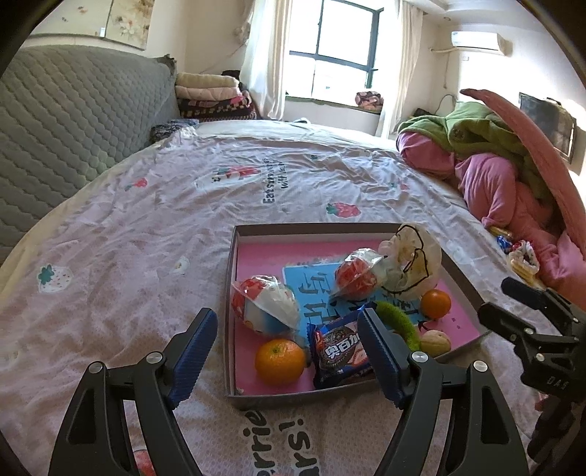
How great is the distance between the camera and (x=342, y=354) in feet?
0.531

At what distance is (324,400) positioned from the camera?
0.154 m

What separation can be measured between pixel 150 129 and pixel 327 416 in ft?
4.376

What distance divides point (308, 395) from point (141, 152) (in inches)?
37.22

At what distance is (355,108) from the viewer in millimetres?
2396

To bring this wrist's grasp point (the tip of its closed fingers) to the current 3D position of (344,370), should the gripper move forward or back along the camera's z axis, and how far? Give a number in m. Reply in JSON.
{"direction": "forward", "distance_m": 0.020}

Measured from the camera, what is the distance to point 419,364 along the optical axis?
0.065 m

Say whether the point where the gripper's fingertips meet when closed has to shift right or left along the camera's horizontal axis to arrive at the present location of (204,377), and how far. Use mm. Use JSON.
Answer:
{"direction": "left", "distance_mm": 75}

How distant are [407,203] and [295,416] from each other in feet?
1.686

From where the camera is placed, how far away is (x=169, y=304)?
0.214 meters

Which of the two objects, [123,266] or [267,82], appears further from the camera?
[267,82]

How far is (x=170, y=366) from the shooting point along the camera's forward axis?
0.215ft

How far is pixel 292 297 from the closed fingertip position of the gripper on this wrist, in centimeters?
6.9

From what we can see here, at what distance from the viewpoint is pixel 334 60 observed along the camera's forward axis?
2.416 metres

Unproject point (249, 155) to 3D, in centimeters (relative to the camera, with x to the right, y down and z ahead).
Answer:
(-12.0, -28.9, 63.1)

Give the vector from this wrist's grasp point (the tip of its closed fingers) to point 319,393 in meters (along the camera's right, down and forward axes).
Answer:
(0.022, 0.069, 0.009)

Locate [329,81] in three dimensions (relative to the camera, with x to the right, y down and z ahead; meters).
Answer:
(0.602, -2.547, 2.643)

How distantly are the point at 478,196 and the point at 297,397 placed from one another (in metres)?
0.763

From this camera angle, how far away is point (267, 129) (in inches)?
44.59

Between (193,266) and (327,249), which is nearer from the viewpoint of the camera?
(193,266)

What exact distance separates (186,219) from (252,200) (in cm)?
13.2

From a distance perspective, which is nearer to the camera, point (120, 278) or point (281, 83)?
point (120, 278)

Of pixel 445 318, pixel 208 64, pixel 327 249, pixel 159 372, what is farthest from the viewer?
pixel 208 64

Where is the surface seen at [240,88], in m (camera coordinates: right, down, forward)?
(-0.429, -1.438, 1.579)

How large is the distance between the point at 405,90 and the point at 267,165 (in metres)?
2.825

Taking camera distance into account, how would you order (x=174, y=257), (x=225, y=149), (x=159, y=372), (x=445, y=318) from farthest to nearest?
(x=225, y=149) > (x=174, y=257) > (x=445, y=318) > (x=159, y=372)

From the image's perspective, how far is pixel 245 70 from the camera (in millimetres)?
1840
